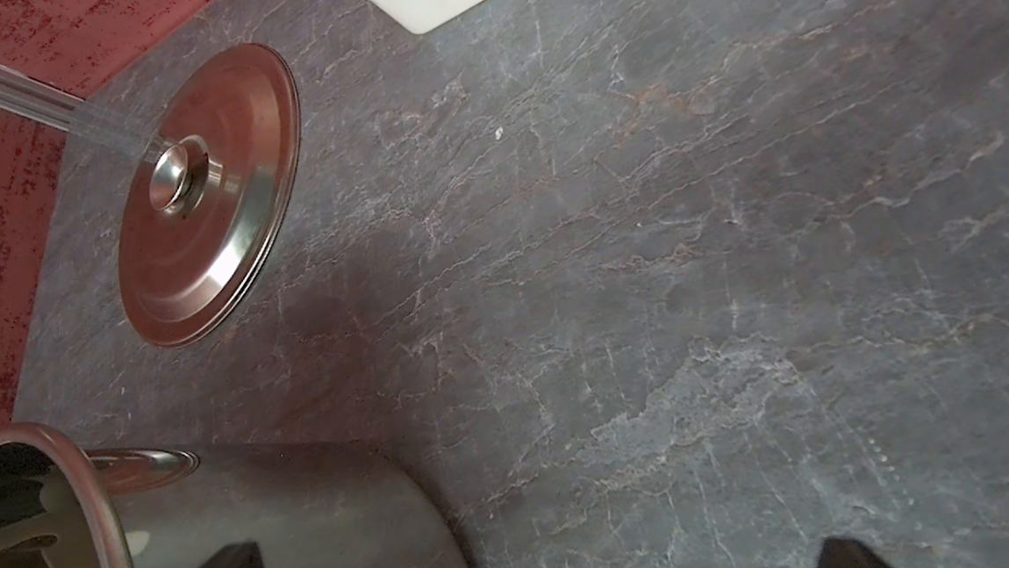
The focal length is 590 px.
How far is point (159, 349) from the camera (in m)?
0.513
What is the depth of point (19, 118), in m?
0.759
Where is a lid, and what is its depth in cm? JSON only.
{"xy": [217, 170], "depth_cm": 50.5}
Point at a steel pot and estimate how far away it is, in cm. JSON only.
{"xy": [53, 540], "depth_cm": 31.3}
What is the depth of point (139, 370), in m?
0.525
